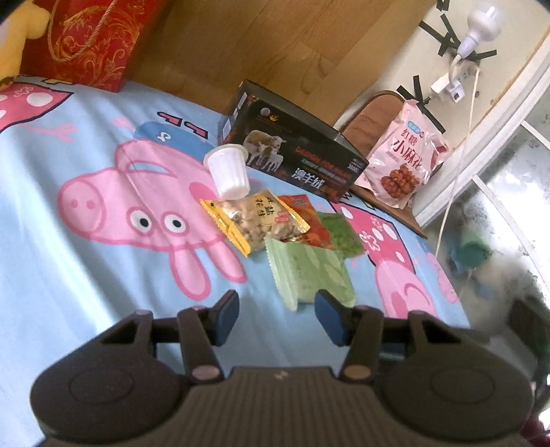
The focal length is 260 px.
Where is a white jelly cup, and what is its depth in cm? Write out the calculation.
Location: (229, 172)
Edges: (210, 173), (247, 171)
Apparent span = sqrt((247 - 210)**2 + (173 - 171)**2) = 37 px
Real span ~ 3.5 cm
Distance from the camera = focal length * real span / apparent span = 260 * 3.5 / 37 = 24.6 cm
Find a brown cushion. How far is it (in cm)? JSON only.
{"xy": [371, 117], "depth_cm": 49.9}
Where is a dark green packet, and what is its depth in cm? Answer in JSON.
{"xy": [340, 230], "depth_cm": 31.1}
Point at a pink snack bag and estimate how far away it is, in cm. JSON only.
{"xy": [402, 162], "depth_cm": 49.2}
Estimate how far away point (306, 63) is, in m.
0.393
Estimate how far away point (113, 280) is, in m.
0.126
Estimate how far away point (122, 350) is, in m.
0.061
